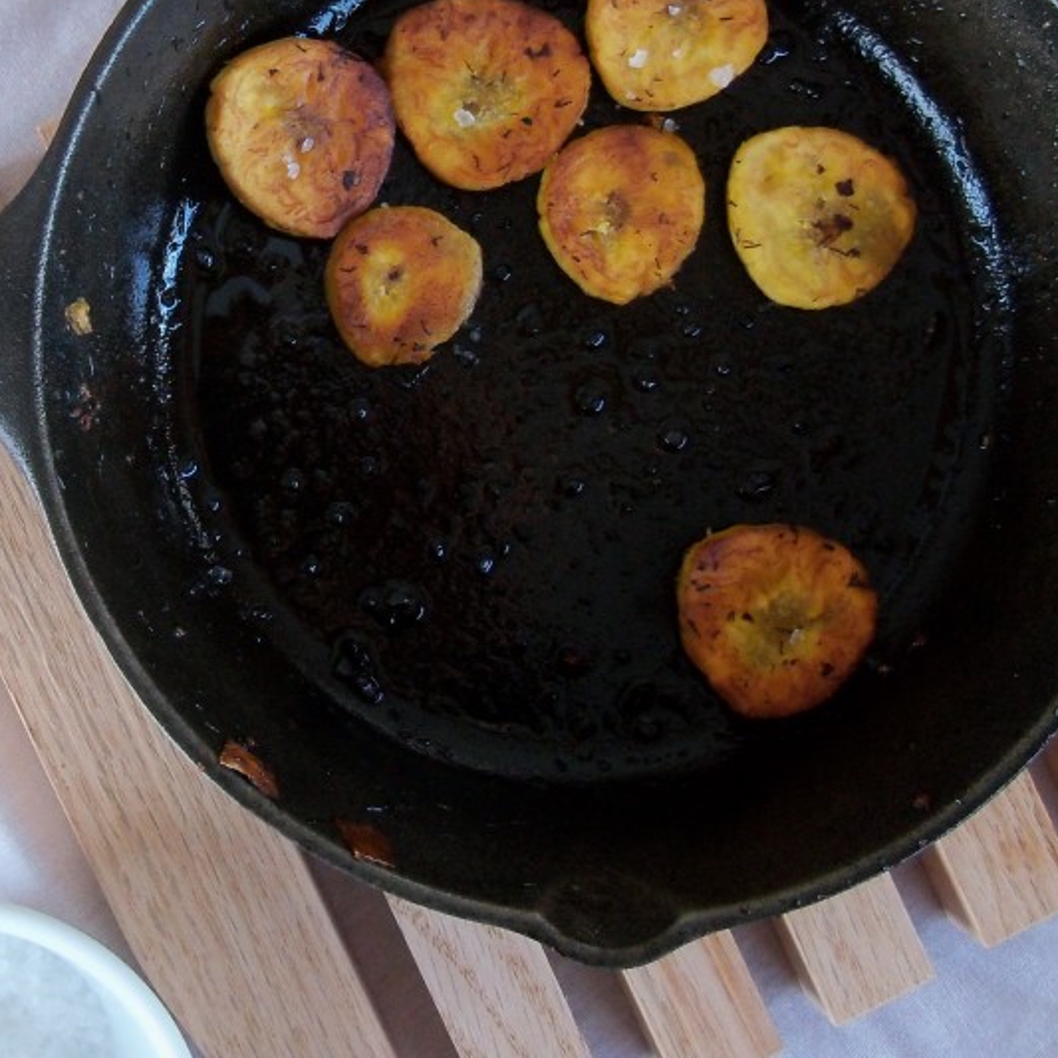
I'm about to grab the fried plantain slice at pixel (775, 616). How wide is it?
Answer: Somewhere near 4.0 cm.
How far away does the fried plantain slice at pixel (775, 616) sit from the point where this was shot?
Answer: Around 38.8 cm.
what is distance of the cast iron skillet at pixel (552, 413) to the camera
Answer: Close to 39.8 cm.
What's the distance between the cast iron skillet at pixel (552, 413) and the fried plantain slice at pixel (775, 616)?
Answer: Best guess: 5.9 cm.
